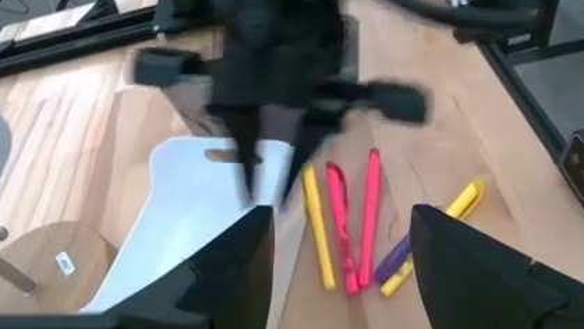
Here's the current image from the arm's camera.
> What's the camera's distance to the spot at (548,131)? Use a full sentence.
The depth of the spot at (548,131) is 42.9cm.
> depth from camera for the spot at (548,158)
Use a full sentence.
The camera sees the spot at (548,158) at a depth of 41.2cm.
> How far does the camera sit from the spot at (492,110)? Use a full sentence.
The spot at (492,110) sits 46.4cm from the camera.
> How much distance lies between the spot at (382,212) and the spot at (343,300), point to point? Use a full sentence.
Between the spot at (382,212) and the spot at (343,300), the distance is 9.0cm.
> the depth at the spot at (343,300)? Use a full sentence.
The distance from the camera to the spot at (343,300) is 36.7cm.
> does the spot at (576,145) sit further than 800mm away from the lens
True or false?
False.
